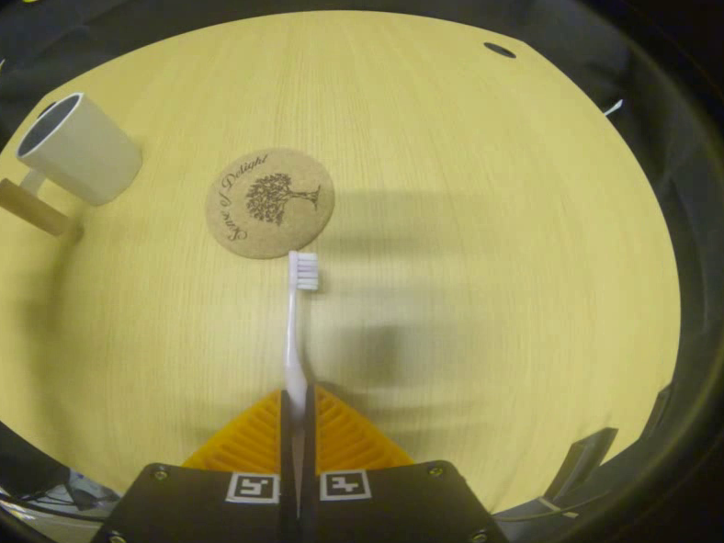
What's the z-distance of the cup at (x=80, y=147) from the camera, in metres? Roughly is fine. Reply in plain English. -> The cup at (x=80, y=147) sits 0.12 m from the camera.
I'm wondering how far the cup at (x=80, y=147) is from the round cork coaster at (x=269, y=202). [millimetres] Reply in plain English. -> A straight line from the round cork coaster at (x=269, y=202) to the cup at (x=80, y=147) would be 166 mm long.
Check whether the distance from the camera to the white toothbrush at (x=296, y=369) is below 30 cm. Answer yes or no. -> Yes
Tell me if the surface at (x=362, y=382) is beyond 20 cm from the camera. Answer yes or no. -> No
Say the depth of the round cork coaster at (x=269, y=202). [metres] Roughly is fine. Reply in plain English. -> The round cork coaster at (x=269, y=202) lies at roughly 0.19 m from the camera.
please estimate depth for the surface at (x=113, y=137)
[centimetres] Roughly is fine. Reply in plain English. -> The surface at (x=113, y=137) appears at a camera distance of 16 cm.
